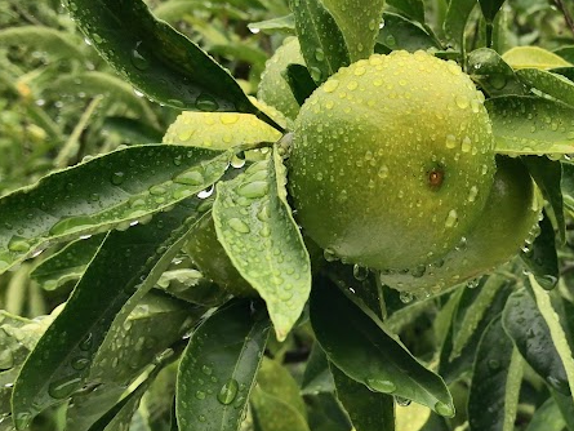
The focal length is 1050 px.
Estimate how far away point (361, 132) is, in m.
0.290
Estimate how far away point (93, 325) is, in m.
0.279
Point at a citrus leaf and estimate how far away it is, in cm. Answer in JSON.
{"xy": [67, 210], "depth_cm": 27.5}
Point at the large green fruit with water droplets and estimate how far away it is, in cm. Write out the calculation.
Position in the image: (391, 160)
Opposite edges: (342, 257), (444, 62)
Size in the image = √((444 − 342)² + (257 − 62)²) = 220 px
Actual size ≈ 6.1 cm
Depth = focal length × actual size ÷ size in the image = 1050 × 6.1 ÷ 220 = 29.1 cm
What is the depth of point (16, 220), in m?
0.271
